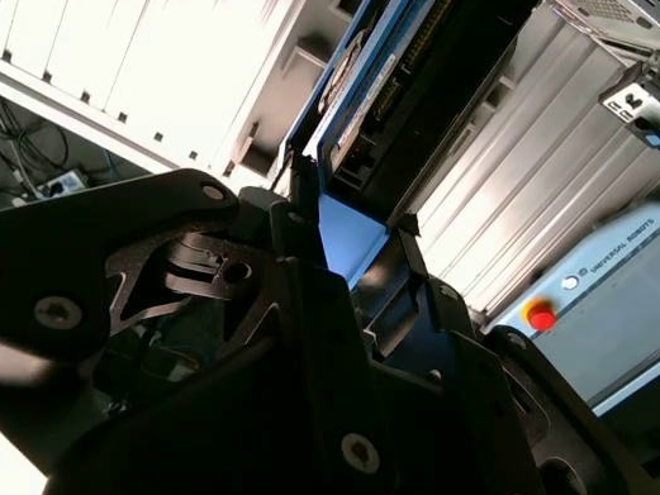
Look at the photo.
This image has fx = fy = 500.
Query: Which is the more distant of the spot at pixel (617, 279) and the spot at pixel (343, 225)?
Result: the spot at pixel (617, 279)
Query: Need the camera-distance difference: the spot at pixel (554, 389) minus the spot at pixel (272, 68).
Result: -0.366 m
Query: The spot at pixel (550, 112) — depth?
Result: 0.509 m
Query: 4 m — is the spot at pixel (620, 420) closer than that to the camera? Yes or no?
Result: yes
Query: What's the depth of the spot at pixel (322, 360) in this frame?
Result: 0.078 m
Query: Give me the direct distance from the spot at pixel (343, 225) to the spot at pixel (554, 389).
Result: 0.067 m
